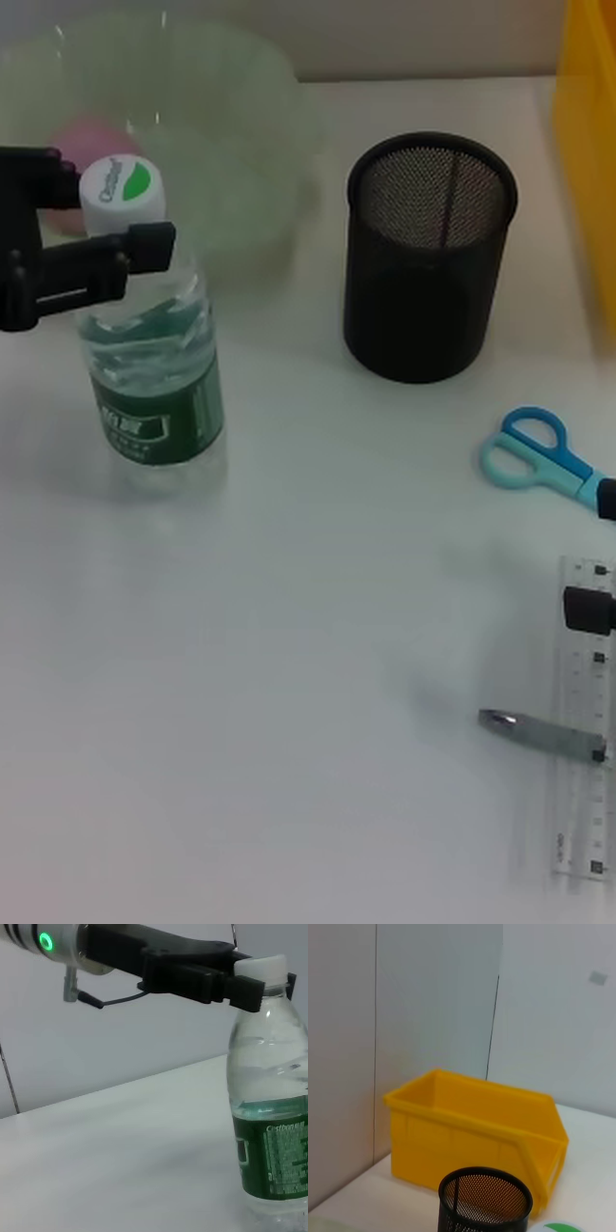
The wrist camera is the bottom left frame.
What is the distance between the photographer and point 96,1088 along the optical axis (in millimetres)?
915

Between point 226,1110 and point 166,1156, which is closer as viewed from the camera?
point 166,1156

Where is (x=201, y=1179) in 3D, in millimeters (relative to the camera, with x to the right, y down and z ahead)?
(43, 93, 524)

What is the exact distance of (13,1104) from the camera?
0.88m

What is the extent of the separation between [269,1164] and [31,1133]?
0.46 m

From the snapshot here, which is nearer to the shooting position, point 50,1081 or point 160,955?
point 160,955

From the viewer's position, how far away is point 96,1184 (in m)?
0.56

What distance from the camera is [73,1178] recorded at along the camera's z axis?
58.7 cm

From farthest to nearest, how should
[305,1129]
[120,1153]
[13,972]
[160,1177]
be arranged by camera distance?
1. [13,972]
2. [120,1153]
3. [160,1177]
4. [305,1129]

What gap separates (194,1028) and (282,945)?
203 millimetres

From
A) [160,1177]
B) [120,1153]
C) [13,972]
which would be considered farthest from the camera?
[13,972]

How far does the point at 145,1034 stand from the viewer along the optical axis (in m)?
0.93

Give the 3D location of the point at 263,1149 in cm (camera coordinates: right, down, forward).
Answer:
(7.1, 4.6, 36.8)

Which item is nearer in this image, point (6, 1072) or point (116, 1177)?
point (116, 1177)

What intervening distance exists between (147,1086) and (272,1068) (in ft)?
1.73

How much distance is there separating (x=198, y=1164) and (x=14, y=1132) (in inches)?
12.53

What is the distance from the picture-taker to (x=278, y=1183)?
0.37 metres

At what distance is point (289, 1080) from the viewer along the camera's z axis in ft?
1.17

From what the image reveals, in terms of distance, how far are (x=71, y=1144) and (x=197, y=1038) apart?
1.145ft

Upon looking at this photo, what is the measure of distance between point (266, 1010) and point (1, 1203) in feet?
1.11

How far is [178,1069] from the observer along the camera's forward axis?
940 millimetres

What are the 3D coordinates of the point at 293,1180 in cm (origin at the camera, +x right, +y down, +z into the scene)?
(9.0, 6.6, 36.8)

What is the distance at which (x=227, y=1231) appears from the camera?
0.43m
